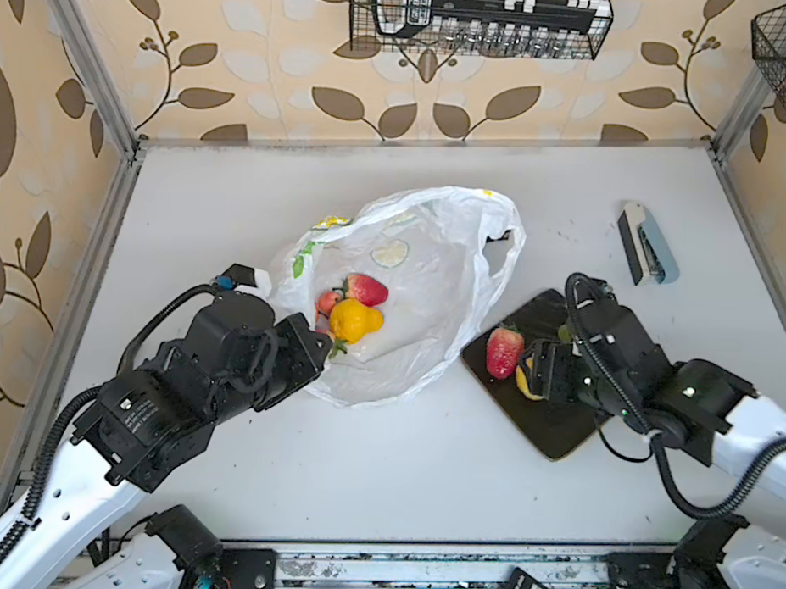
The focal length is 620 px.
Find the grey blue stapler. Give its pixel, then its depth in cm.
(642, 241), 104.4 cm
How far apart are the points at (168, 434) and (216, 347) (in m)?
0.07
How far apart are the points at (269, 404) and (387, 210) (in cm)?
26.1
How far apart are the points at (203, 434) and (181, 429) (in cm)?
3.2
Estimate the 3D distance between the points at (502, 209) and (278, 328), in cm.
31.5
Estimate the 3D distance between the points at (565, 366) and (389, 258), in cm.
38.1
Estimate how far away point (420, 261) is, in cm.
102.9
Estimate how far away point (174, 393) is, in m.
0.53
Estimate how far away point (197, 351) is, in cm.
51.7
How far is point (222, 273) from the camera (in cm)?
67.8
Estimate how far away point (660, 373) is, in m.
0.61
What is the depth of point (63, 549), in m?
0.44
